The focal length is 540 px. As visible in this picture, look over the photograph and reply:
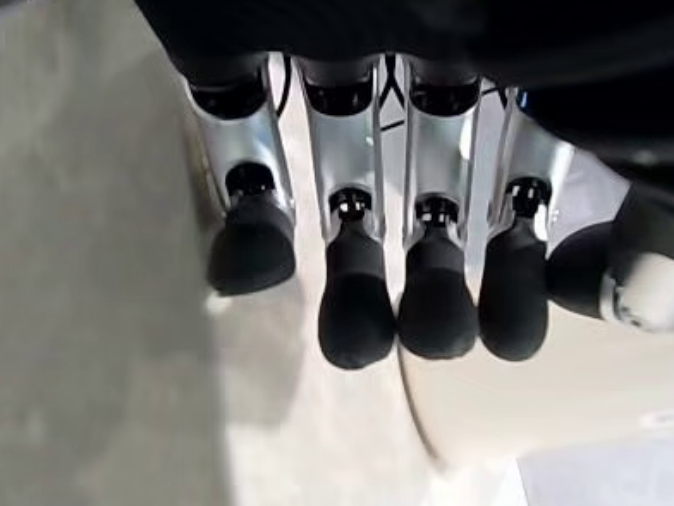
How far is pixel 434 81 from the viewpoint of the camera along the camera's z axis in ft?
0.383

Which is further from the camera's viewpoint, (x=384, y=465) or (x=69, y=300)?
(x=384, y=465)

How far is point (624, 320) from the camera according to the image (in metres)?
0.115

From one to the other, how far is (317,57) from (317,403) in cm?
7.2

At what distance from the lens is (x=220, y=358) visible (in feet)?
0.310

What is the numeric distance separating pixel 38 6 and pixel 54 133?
39mm

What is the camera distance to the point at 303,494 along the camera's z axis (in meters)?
0.106

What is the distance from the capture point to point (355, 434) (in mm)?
137

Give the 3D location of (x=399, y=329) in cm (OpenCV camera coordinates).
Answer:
(1.4, 1.7, 11.9)

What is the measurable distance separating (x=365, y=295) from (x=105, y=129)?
0.061 meters

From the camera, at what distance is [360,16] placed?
7.3 cm

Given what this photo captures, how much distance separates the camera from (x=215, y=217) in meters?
0.100

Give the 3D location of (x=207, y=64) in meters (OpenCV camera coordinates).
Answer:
(-0.023, -0.034, 0.102)

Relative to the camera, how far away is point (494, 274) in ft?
0.418

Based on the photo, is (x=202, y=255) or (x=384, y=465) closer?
(x=202, y=255)

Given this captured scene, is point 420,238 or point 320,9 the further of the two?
point 420,238

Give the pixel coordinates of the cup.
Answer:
(599, 386)

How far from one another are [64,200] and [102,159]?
0.011 meters
